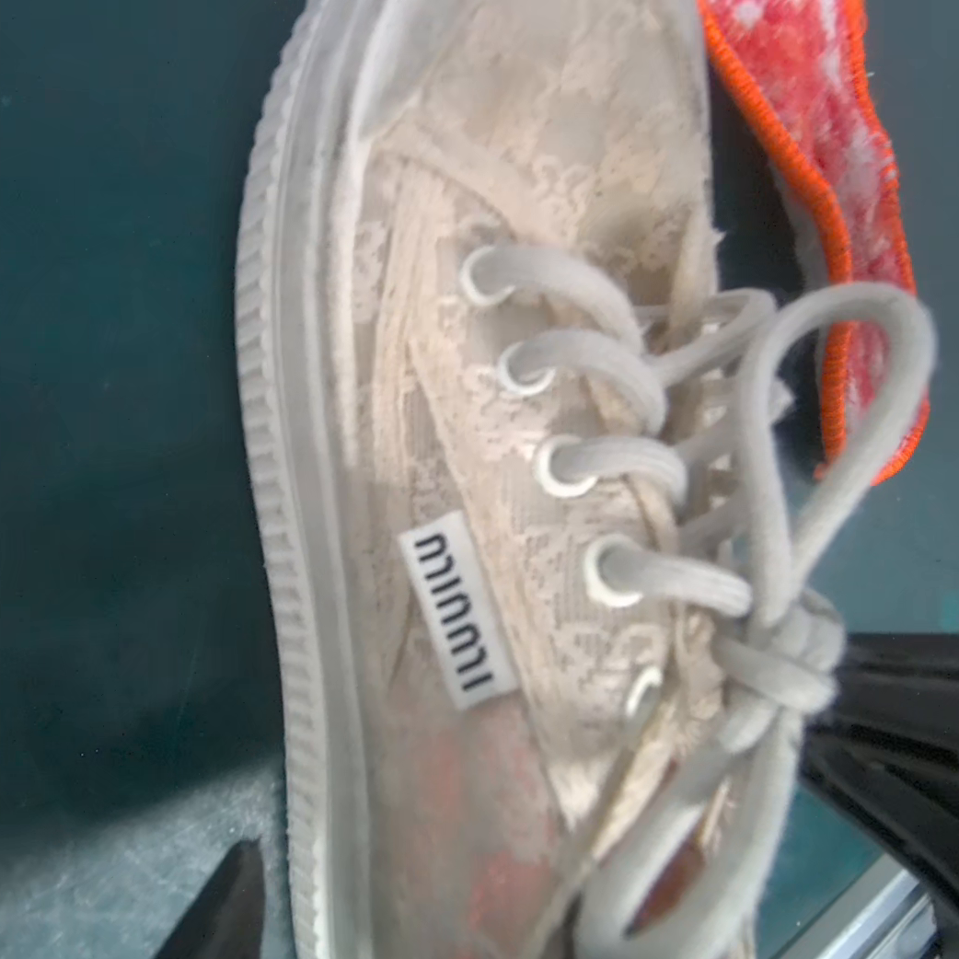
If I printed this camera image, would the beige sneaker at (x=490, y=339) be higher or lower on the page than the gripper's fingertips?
Higher.
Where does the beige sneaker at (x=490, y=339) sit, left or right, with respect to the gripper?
Right.
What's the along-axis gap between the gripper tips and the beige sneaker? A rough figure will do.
Approx. 4 cm.
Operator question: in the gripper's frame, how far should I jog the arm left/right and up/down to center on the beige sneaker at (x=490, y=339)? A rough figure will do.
1 cm to the right, 7 cm up.
